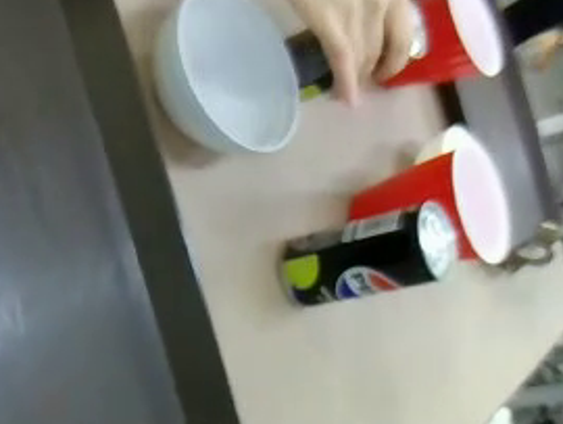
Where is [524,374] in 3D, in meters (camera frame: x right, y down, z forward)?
(0.303, 0.190, 0.888)

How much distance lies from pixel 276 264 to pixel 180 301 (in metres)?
0.12

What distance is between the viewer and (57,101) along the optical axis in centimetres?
40.3

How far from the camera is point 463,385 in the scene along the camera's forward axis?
742mm

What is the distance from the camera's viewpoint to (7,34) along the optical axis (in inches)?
15.15

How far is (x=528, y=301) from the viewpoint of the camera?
95.4 centimetres

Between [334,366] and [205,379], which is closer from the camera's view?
[205,379]

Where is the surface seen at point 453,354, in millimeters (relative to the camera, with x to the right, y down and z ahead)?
(174, 136, 734)

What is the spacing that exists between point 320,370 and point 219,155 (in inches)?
6.78

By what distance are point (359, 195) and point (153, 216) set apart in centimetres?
25.7

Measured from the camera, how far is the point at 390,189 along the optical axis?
0.61 m

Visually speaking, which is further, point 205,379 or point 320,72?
point 320,72

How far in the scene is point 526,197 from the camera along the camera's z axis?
102.0cm

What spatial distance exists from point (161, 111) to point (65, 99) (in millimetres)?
79

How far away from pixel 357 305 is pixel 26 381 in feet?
1.05

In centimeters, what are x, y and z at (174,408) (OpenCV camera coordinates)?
(-6.1, 11.2, 42.1)

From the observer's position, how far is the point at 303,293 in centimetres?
52.9

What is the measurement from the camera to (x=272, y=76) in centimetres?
51.9

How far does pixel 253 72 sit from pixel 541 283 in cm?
65.2

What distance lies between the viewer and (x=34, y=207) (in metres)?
0.37
